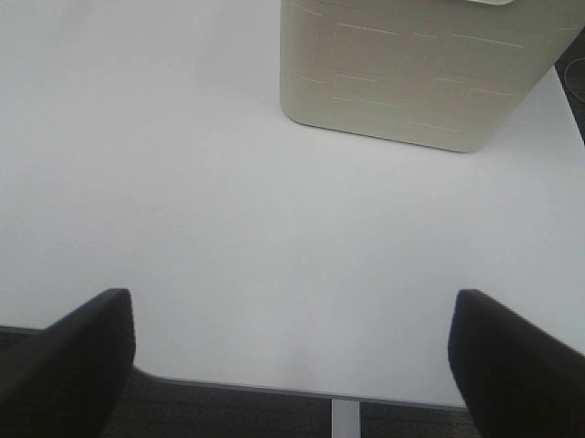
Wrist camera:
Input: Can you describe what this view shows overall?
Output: A mostly bare white tabletop fills the view, with a beige, basket-like container with horizontal grooves near the top edge. Two dark, blurry gripper fingers reach in from the lower corners. Dark flooring shows beyond the table's near edge, along with part of what looks like a grey table leg.
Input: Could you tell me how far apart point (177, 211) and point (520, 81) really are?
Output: 0.29 m
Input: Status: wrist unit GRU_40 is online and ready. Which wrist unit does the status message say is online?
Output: The status message says GRU_40 is online.
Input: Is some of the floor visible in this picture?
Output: Yes, some of the floor is visible along the bottom.
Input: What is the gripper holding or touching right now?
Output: The gripper doesn't appear to be holding or touching anything.
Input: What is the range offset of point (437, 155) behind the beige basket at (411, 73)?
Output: 0.10 m
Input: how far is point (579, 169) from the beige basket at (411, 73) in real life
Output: 0.24 m
